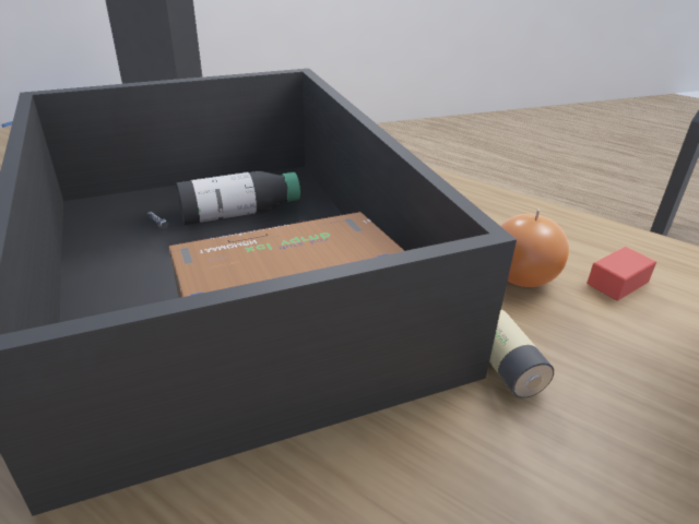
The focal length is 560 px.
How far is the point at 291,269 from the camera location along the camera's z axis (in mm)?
389

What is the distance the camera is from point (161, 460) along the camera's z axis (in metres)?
0.330

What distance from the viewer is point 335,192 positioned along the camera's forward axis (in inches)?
24.06

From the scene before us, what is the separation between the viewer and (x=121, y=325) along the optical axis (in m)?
0.272

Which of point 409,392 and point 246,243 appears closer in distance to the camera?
point 409,392

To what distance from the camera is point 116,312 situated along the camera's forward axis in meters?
0.278

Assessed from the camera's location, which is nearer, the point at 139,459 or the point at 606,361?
the point at 139,459

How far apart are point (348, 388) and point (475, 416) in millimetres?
92

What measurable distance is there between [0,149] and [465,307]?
0.671 m

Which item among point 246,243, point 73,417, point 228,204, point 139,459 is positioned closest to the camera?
point 73,417

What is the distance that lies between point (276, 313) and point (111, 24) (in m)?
1.777

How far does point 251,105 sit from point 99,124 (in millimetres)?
162

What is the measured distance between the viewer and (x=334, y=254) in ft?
1.336

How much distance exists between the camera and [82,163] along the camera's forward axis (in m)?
0.600

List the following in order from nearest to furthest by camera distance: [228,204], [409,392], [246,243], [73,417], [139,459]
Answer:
1. [73,417]
2. [139,459]
3. [409,392]
4. [246,243]
5. [228,204]

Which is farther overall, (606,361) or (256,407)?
(606,361)

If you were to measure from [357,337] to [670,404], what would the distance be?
0.770 ft

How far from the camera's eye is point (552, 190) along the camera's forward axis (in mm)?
2793

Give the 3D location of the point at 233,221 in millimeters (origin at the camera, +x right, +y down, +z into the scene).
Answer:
(-122, -43, 587)

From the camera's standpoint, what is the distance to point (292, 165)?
69.6 centimetres

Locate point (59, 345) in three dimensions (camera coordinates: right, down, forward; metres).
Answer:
(-0.137, 0.039, 0.265)

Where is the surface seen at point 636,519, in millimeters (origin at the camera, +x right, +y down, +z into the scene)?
(165, 148, 323)

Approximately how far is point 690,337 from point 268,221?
400mm
